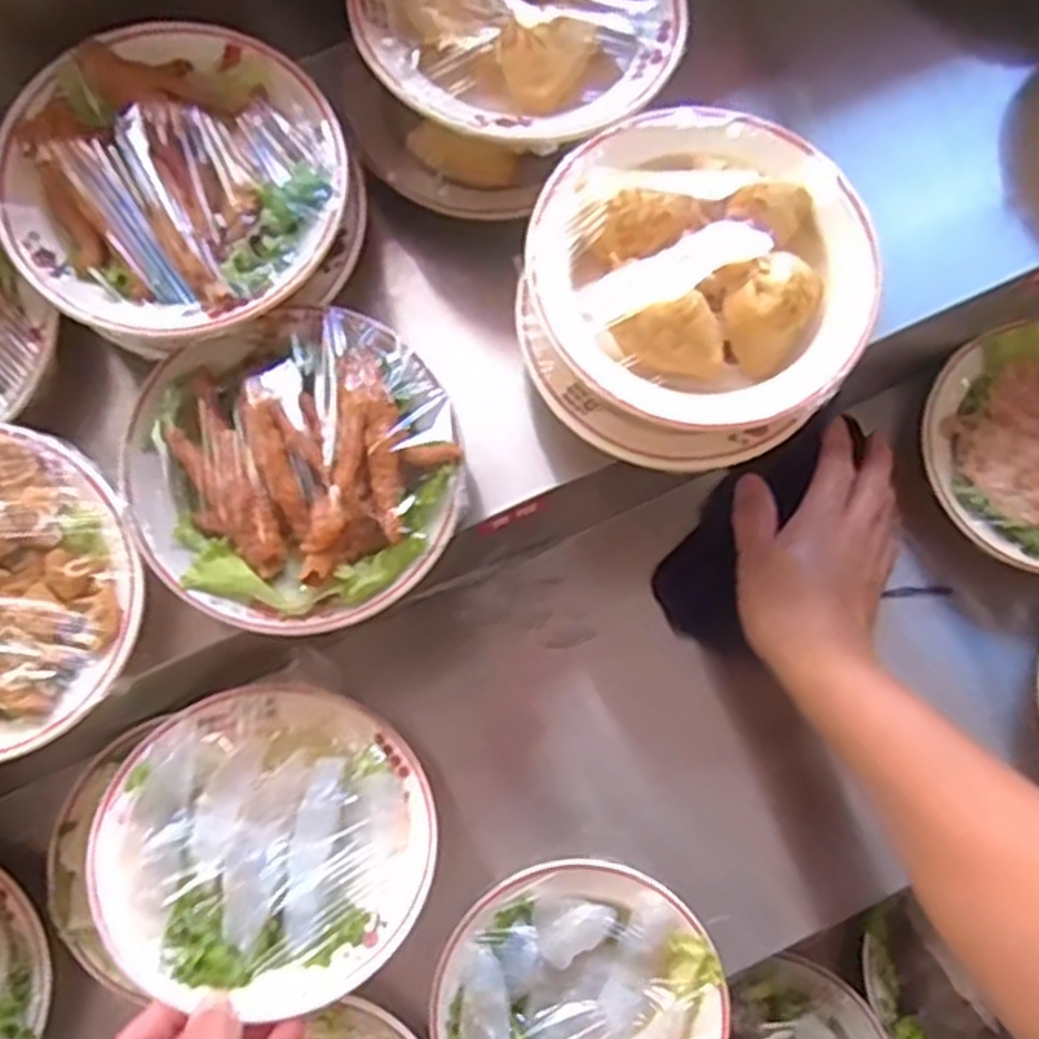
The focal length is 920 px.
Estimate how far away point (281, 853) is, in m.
0.423
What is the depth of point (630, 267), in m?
0.383
